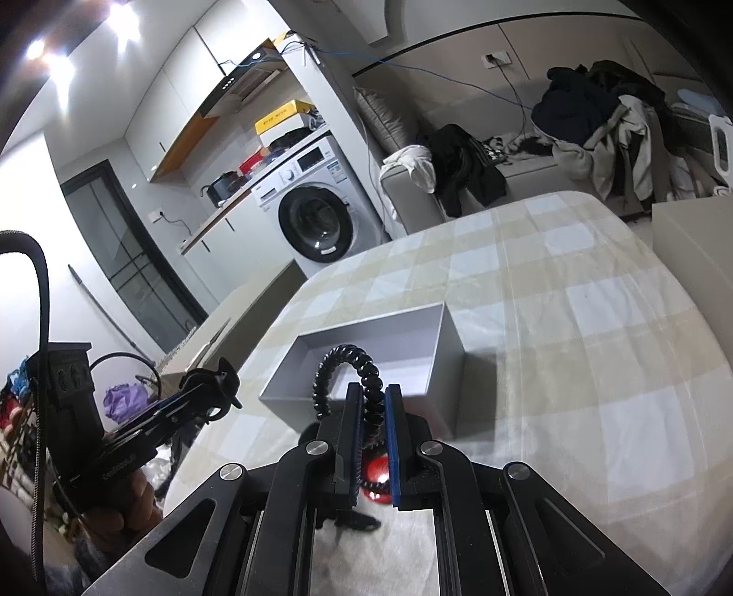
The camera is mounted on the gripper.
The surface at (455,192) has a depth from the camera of 1.022m.
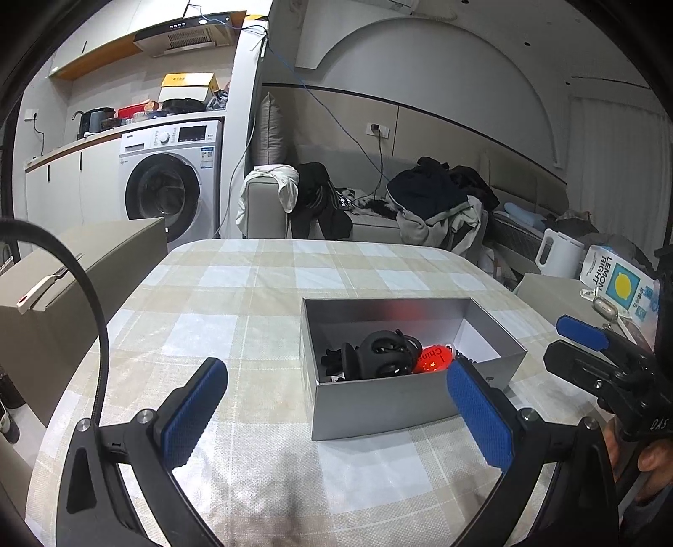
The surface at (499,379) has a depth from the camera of 0.182m.
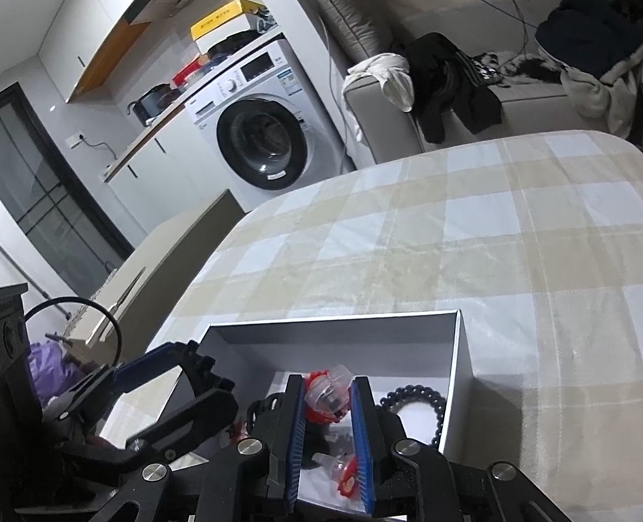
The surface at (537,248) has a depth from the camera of 0.217m.
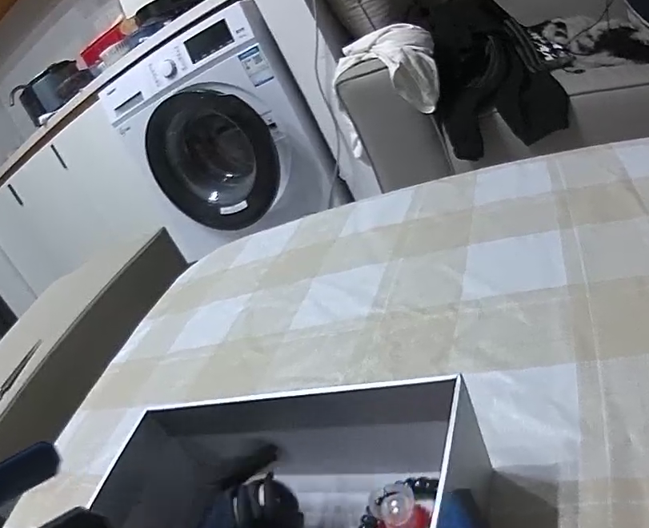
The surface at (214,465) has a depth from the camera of 0.273m.
